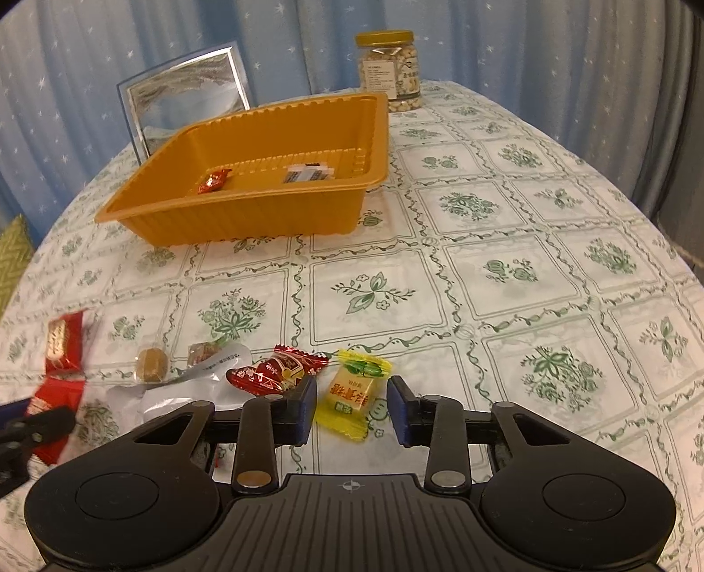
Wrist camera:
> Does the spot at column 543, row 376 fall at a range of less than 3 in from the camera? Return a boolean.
False
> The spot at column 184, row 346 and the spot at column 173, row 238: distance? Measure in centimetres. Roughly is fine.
13 cm.
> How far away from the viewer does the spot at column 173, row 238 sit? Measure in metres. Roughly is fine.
0.28 m.
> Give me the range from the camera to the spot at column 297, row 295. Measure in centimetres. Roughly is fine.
23 cm.
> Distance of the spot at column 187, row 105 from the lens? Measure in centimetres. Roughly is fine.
43 cm.
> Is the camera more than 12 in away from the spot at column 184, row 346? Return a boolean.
False
